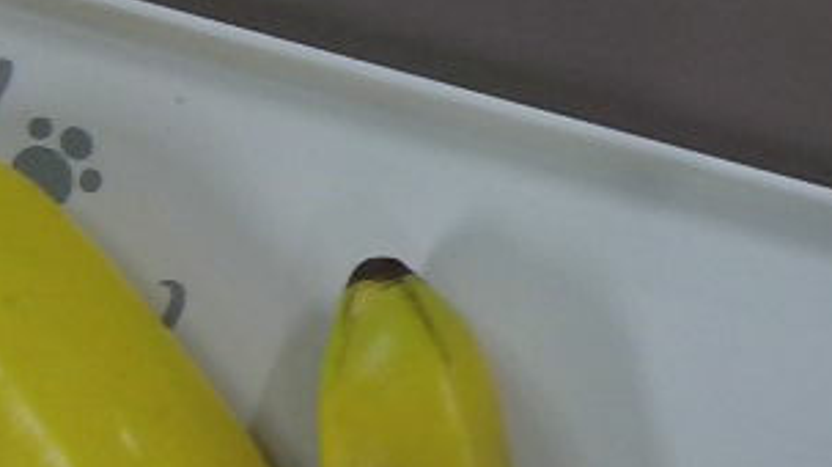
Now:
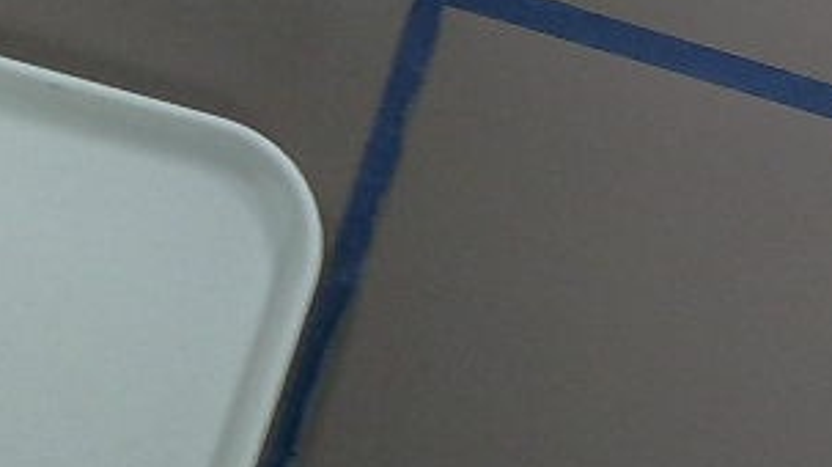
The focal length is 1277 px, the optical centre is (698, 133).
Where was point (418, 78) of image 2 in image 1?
out of view
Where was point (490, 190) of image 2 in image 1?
out of view
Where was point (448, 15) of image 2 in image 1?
out of view
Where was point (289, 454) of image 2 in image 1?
out of view
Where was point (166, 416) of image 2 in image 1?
out of view
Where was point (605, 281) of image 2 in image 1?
out of view
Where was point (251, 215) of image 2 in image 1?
out of view
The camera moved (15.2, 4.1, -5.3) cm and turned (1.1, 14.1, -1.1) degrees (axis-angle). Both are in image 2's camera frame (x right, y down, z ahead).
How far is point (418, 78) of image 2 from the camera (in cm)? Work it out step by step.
In image 1: out of view, so can't triangulate
Estimated depth ≈ 35.2 cm
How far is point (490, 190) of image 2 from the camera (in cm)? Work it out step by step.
In image 1: out of view, so can't triangulate
Estimated depth ≈ 35.4 cm
